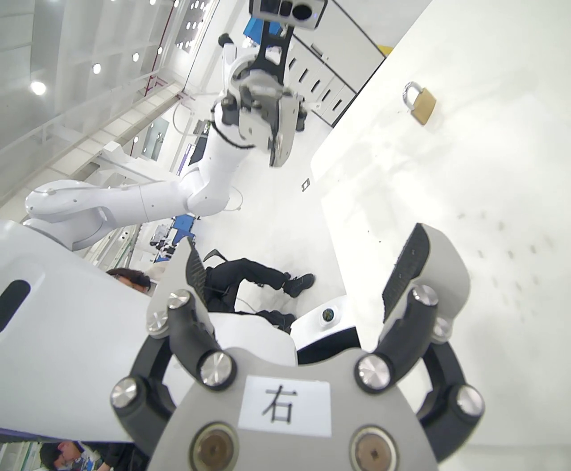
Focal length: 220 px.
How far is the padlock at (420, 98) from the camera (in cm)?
34.6
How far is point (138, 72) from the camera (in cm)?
458.2
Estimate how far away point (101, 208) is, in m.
0.385
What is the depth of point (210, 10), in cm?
438.8
